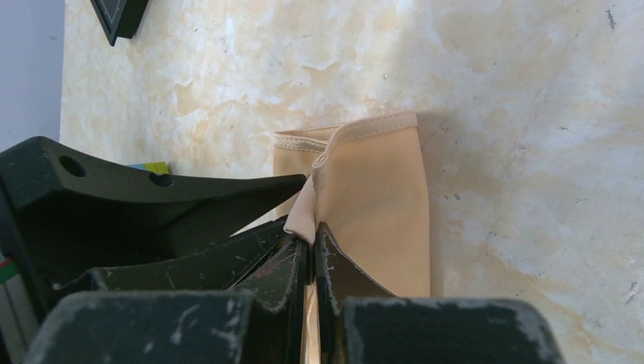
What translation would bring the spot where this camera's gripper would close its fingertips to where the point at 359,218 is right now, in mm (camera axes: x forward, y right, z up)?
(4, 21, 5)

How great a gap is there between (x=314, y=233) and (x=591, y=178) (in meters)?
0.11

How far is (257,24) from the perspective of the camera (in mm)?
223

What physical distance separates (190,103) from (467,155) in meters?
0.23

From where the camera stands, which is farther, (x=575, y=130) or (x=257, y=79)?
(x=257, y=79)

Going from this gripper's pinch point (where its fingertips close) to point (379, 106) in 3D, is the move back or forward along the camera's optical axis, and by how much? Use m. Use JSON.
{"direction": "forward", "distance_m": 0.025}

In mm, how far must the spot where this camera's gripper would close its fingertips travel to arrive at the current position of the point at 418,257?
55

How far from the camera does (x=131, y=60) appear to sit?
1.116 ft

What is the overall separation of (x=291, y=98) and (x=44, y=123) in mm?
554

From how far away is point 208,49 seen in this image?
0.26 m

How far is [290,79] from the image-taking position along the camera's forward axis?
210mm

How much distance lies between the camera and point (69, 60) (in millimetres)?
455

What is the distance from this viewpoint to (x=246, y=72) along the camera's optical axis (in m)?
0.23

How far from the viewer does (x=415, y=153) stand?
156 mm

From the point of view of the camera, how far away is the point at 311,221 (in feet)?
0.41

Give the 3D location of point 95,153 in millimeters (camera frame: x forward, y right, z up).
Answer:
(425, -297, 40)

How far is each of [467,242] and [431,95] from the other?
7.1cm

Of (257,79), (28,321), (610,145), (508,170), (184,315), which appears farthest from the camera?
(257,79)

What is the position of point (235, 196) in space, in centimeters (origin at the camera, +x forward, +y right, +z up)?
(15.0, -3.9, -0.6)

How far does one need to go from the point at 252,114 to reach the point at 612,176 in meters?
0.20

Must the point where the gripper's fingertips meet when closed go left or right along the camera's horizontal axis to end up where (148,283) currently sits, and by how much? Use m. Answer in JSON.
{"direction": "left", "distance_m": 0.043}

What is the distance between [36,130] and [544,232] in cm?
70.2

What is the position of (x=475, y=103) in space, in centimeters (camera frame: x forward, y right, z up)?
(14.5, 6.8, 3.6)

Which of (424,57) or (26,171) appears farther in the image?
(424,57)

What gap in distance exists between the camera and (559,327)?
13.3 cm

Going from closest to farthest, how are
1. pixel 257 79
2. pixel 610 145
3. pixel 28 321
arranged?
1. pixel 28 321
2. pixel 610 145
3. pixel 257 79
